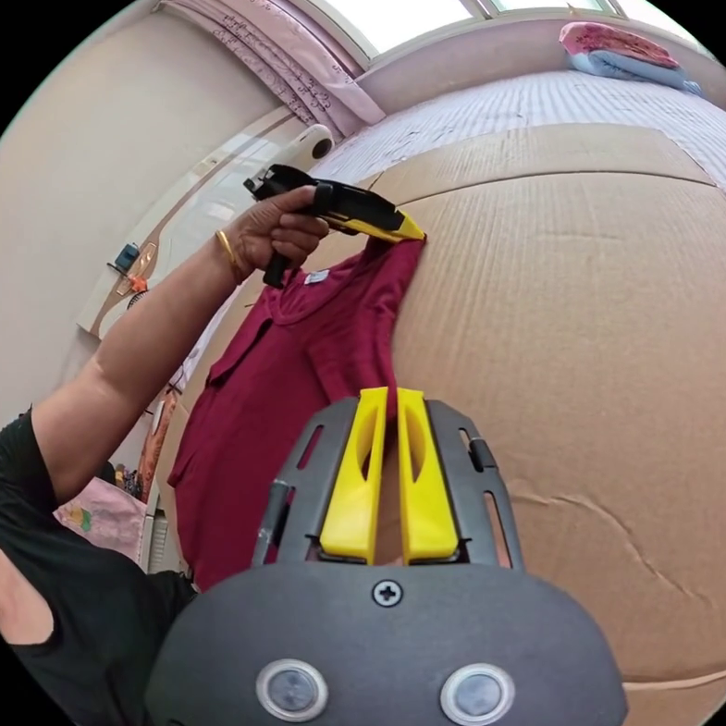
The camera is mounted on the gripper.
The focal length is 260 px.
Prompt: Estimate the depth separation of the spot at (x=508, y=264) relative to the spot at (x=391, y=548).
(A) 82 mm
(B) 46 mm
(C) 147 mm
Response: A

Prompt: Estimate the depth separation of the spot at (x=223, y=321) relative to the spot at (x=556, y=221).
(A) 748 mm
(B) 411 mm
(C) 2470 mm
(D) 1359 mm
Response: A

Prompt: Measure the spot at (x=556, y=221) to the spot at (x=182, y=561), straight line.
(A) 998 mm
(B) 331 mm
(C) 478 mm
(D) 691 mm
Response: A

